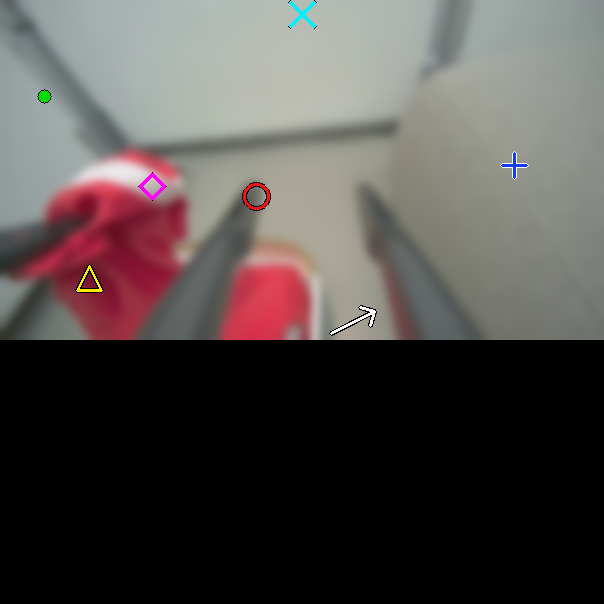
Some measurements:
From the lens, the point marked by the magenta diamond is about 19.9cm away.
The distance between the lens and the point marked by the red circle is 10.1cm.
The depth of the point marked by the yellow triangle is 17.9cm.
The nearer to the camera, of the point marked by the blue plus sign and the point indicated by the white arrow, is the point marked by the blue plus sign.
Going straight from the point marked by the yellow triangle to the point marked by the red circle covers 18.8cm.
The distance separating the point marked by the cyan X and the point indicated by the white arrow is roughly 64.6cm.
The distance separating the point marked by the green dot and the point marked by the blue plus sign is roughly 94.4cm.
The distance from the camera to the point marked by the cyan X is 55.9cm.
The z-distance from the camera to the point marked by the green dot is 58.4cm.
